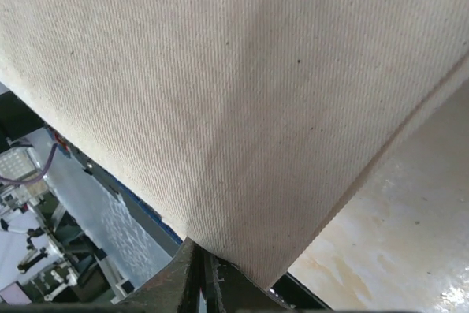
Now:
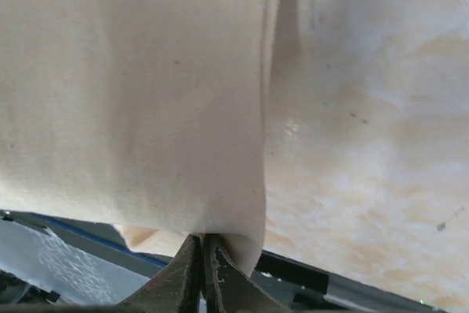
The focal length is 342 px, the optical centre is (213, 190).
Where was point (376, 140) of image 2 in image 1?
out of view
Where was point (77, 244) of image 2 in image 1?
[141, 220]
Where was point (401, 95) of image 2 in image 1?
out of view
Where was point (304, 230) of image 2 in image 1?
out of view
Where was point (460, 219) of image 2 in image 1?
out of view
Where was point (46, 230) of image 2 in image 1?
[117, 196]
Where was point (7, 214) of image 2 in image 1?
[89, 167]
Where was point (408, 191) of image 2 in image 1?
out of view
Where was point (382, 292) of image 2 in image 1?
out of view
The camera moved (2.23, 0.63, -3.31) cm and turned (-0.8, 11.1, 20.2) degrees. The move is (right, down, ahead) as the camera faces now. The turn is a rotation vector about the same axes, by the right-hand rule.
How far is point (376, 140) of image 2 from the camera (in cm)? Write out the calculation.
In image 1: out of view, so can't triangulate
Depth by eye ≈ 14.9 cm
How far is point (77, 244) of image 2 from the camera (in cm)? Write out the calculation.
In image 1: (141, 220)
Lens distortion: small
Without the rotation = (141, 220) rotated by (0.8, -11.1, -20.2) degrees = (85, 253)
Parallax in y = 253 - 244 = 9 px, too small to triangulate
Depth by eye ≈ 44.1 cm
